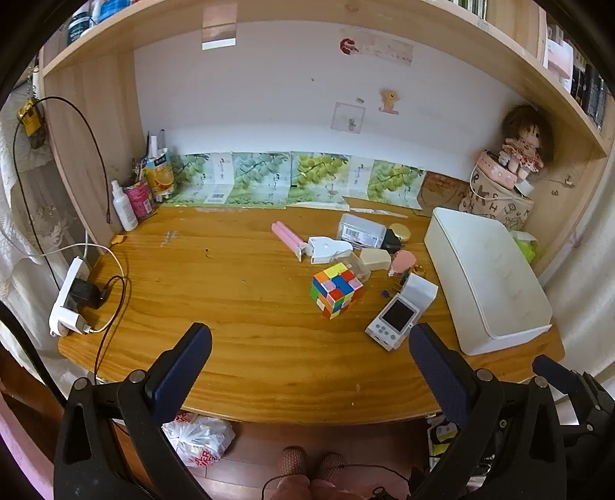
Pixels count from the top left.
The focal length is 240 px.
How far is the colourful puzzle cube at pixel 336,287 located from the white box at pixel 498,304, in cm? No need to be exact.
~39 cm
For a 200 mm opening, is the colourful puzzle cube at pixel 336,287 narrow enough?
Yes
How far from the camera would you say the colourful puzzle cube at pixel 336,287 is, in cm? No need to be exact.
~33 cm
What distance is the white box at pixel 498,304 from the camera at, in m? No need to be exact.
~0.39 m
